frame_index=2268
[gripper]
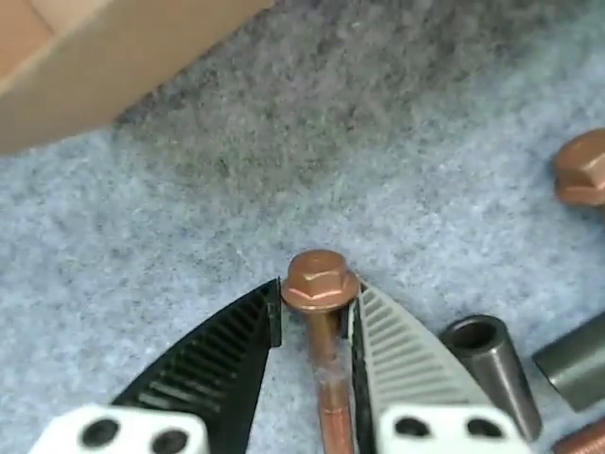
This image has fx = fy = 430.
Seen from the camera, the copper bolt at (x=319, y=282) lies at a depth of ten centimetres.
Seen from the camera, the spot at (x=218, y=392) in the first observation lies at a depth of eight centimetres.
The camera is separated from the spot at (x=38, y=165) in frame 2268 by eleven centimetres.
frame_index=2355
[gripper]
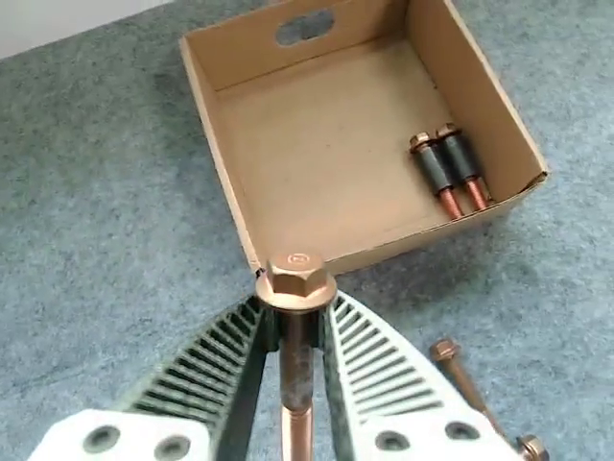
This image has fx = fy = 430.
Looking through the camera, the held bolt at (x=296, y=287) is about eleven centimetres away.
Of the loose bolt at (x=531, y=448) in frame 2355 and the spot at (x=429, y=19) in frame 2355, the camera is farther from the spot at (x=429, y=19) in frame 2355.
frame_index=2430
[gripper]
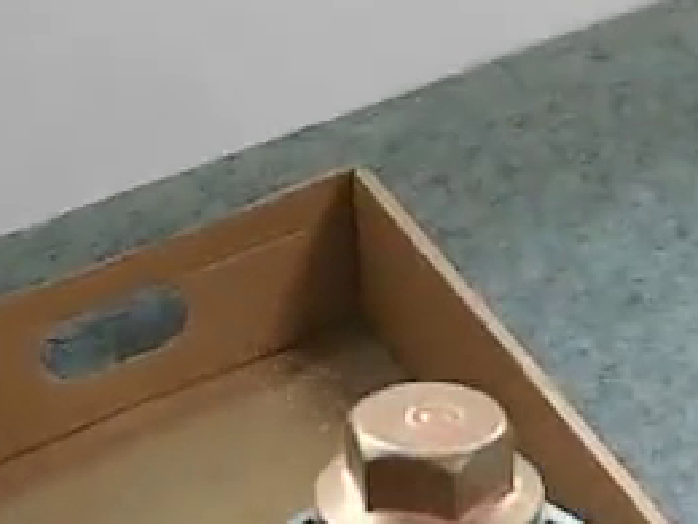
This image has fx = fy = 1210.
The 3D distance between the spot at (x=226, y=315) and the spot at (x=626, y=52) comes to twenty-six centimetres.
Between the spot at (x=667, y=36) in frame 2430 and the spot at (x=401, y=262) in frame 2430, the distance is twenty-six centimetres.
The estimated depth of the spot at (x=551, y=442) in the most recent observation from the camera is thirty-three centimetres.
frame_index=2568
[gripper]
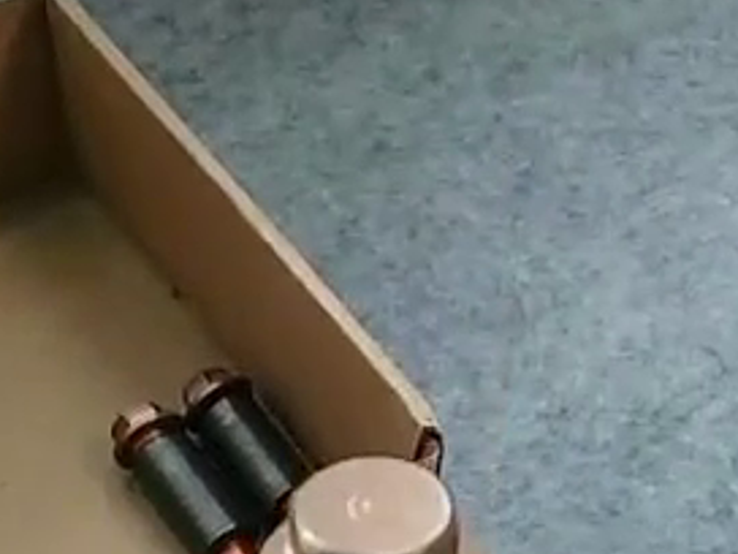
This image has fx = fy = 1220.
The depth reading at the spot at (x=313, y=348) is thirty centimetres.
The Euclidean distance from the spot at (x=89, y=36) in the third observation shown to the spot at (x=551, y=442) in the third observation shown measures twenty-three centimetres.
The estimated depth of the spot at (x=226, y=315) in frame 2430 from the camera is forty-one centimetres.
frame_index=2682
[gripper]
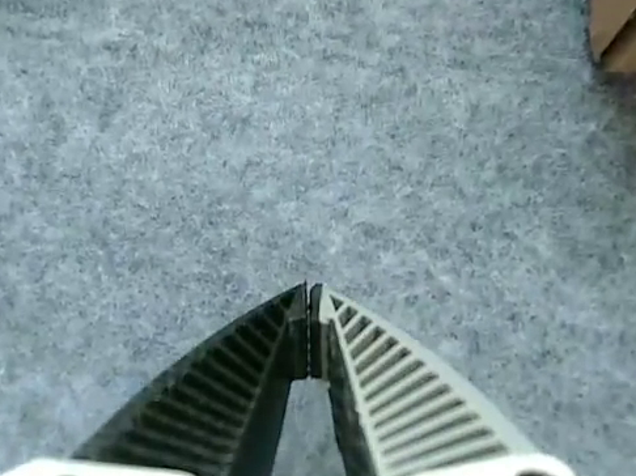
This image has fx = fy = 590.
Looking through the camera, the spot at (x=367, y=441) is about nine centimetres away.
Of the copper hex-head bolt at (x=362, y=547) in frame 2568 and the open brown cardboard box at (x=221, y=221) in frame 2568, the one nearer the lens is the copper hex-head bolt.
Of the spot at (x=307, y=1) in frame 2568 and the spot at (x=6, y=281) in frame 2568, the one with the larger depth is the spot at (x=307, y=1) in frame 2568.
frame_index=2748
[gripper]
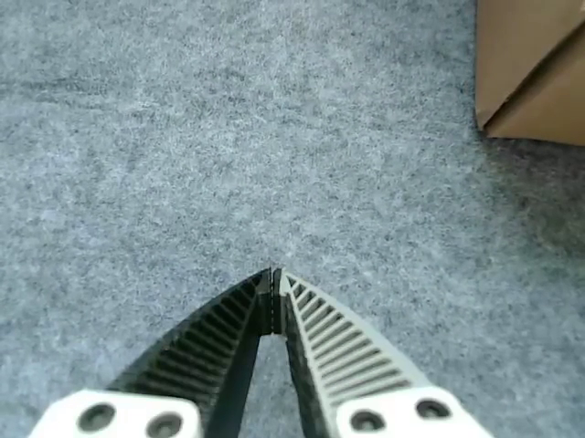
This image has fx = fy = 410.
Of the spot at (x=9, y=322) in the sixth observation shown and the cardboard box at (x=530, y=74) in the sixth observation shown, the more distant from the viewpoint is the spot at (x=9, y=322) in the sixth observation shown.
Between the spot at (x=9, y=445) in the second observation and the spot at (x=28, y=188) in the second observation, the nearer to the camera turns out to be the spot at (x=9, y=445) in the second observation.
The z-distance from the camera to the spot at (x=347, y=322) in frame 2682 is twelve centimetres.
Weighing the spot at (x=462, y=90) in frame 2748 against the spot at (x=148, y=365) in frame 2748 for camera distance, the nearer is the spot at (x=148, y=365) in frame 2748.
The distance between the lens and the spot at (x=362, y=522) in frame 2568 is eleven centimetres.
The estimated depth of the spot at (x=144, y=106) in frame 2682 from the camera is fifteen centimetres.
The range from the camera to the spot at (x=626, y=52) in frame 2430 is fifty-seven centimetres.
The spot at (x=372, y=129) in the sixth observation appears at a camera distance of fifteen centimetres.
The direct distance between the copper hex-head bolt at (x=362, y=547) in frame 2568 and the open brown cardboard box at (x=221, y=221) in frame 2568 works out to twenty-one centimetres.
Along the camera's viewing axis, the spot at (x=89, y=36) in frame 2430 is forty-five centimetres out.
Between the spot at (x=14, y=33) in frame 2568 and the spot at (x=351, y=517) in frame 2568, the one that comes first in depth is the spot at (x=351, y=517) in frame 2568.
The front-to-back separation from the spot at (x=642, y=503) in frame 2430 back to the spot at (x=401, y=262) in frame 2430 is nine centimetres.
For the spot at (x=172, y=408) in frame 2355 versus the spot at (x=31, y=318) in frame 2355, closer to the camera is the spot at (x=172, y=408) in frame 2355.
